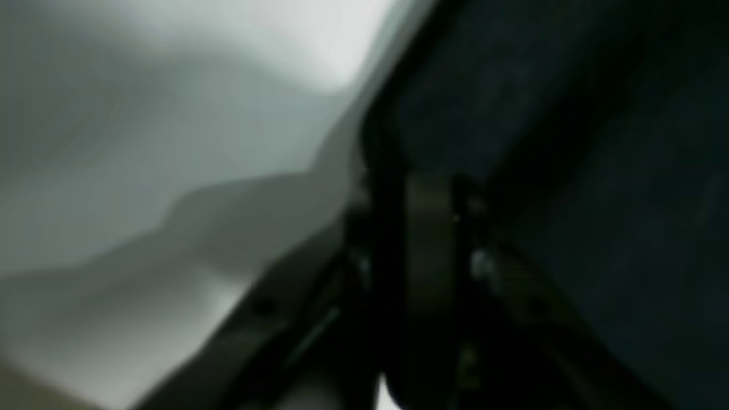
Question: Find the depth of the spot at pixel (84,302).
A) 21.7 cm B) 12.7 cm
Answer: B)

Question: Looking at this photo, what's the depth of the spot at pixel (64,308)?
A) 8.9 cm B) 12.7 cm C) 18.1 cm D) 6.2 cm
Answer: B)

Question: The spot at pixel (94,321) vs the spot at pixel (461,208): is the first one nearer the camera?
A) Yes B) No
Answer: B)

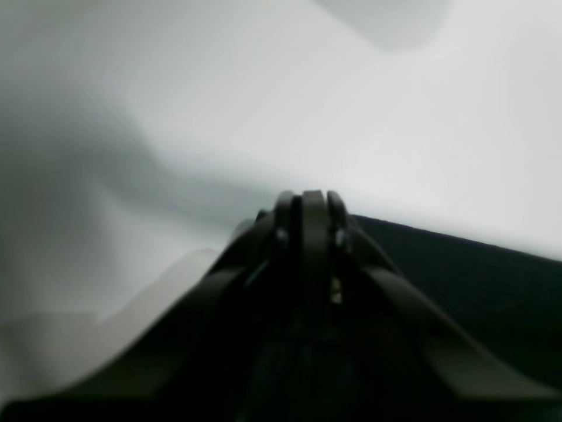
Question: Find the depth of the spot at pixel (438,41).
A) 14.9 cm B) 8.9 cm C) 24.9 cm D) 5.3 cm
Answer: C)

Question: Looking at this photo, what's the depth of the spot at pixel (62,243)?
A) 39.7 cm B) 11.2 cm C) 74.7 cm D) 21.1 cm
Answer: D)

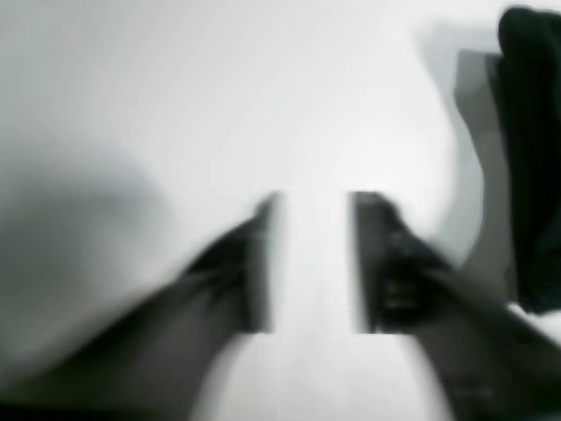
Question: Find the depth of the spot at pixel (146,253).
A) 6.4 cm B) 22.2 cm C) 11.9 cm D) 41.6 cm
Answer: B)

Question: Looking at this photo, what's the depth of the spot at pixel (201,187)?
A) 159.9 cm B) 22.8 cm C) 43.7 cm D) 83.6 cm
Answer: B)

